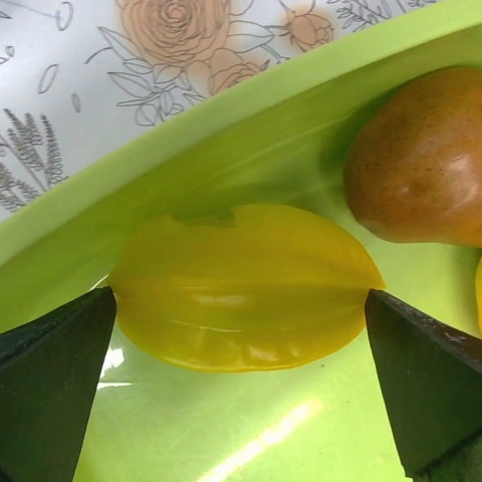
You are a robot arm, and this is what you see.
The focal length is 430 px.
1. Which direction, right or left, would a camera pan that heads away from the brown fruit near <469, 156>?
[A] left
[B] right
A
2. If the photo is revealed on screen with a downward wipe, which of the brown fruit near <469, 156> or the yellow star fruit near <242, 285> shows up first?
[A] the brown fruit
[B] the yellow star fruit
A
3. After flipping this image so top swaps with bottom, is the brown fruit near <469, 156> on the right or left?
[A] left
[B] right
B
